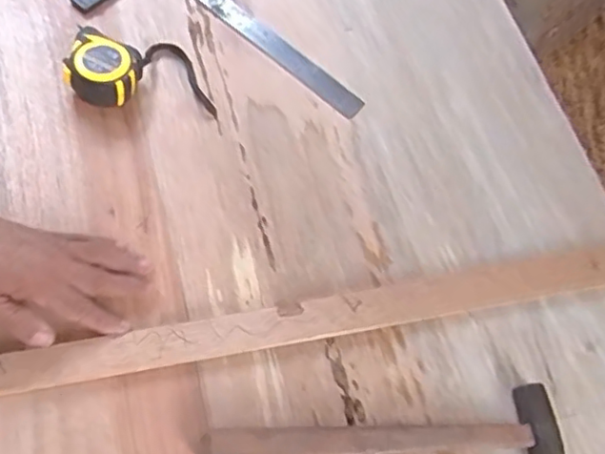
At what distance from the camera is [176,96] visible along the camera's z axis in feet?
1.994

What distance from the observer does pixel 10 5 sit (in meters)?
0.614

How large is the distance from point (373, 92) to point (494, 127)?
12.5cm

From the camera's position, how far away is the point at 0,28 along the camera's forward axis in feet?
1.964

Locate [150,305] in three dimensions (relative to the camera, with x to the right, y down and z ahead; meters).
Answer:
(-0.133, 0.067, 0.495)

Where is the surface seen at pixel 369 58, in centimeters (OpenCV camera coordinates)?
(5.7, -16.5, 67.2)

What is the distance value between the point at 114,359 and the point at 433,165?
14.01 inches

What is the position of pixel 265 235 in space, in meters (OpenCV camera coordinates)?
(-0.038, 0.009, 0.559)

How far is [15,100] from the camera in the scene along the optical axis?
1.846ft

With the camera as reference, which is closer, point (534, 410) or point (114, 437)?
point (114, 437)

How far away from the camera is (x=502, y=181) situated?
2.102 ft

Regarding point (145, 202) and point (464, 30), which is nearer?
point (145, 202)

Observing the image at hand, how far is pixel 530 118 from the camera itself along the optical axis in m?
0.684

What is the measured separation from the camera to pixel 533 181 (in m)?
0.649

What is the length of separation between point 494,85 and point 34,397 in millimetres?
547

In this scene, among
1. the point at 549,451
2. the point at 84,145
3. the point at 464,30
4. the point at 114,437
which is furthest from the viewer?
the point at 464,30

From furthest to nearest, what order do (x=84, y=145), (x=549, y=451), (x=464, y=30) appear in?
(x=464, y=30) → (x=84, y=145) → (x=549, y=451)

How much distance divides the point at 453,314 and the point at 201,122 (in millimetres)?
296

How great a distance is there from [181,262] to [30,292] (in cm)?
14.2

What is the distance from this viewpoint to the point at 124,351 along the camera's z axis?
45.9 cm

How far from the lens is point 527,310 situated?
0.577m

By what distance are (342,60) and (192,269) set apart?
28.0 centimetres
